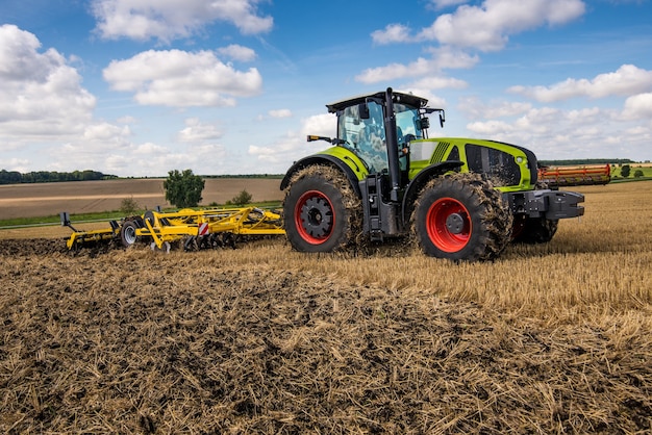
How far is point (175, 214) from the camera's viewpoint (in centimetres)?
1078

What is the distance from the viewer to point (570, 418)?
10.1ft

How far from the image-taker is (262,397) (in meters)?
3.34

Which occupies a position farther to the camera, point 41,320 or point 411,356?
point 41,320

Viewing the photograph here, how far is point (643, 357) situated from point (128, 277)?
6.15m

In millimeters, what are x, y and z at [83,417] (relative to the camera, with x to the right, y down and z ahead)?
(-1495, 1238, 3234)

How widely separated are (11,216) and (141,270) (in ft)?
131

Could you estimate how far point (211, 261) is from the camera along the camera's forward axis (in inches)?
352

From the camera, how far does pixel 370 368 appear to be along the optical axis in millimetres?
3633

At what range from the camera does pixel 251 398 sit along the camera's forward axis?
10.9 feet

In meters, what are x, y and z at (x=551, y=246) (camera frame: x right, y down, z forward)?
(3.74, 0.48, 8.70)

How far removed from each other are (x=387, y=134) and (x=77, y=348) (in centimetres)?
527

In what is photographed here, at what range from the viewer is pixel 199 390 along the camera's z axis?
341 cm

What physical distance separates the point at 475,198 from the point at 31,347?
5090 mm

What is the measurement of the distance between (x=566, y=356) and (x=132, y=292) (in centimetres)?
454

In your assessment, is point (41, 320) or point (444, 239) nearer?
point (41, 320)

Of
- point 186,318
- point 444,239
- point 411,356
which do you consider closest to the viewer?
point 411,356

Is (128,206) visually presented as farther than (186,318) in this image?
Yes

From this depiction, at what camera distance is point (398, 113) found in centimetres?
838

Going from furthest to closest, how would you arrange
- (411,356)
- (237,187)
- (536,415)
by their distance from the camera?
(237,187), (411,356), (536,415)

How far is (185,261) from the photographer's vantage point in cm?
897

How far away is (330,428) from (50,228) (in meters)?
27.5

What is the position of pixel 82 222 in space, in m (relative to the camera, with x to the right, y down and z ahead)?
(-15.25, 0.29, 32.84)
